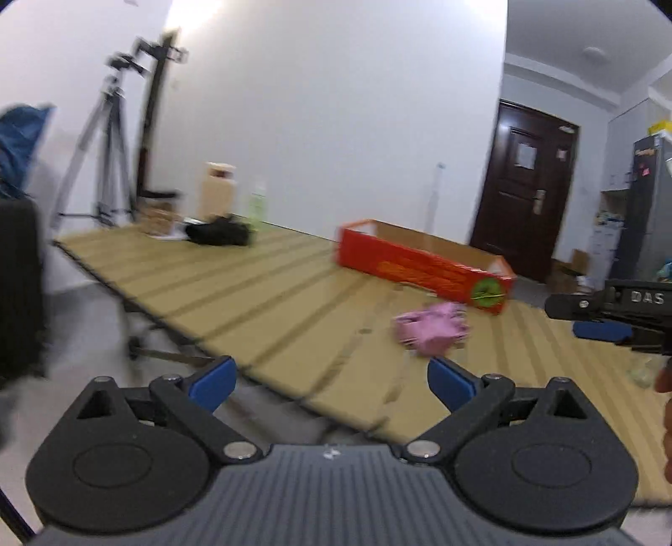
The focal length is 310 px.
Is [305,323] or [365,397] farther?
[305,323]

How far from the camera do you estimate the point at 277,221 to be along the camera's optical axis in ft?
6.845

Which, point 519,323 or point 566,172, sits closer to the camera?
point 519,323

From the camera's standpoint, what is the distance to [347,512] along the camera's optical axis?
0.139 feet

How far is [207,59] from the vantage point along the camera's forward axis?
2.064m

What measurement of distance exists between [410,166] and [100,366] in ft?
5.705

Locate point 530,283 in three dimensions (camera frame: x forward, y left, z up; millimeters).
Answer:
(3220, -2372, -18)

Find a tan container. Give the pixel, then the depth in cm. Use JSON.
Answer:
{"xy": [216, 191], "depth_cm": 70.4}

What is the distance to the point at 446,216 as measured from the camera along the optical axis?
1.628 m

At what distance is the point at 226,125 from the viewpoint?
2.114 metres

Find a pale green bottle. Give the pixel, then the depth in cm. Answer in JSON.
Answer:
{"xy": [257, 206], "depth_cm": 71.8}

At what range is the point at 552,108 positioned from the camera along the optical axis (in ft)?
8.864

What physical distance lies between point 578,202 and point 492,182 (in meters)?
1.171

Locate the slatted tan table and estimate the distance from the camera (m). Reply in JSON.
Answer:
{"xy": [252, 294], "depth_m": 0.399}

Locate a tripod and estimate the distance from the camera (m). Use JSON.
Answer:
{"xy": [105, 156], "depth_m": 0.755}

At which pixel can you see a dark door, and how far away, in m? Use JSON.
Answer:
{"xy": [525, 189], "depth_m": 3.150}

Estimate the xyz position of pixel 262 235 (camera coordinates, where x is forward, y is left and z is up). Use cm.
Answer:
(69.6, 15.9, 10.6)

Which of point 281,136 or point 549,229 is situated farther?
point 549,229

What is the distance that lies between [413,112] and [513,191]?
7.909ft

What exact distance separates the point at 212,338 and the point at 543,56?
4.153 meters

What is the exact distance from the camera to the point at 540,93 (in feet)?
8.901

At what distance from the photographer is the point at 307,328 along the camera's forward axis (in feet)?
1.127

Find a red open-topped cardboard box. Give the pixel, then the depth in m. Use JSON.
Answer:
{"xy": [424, 267], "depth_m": 0.526}
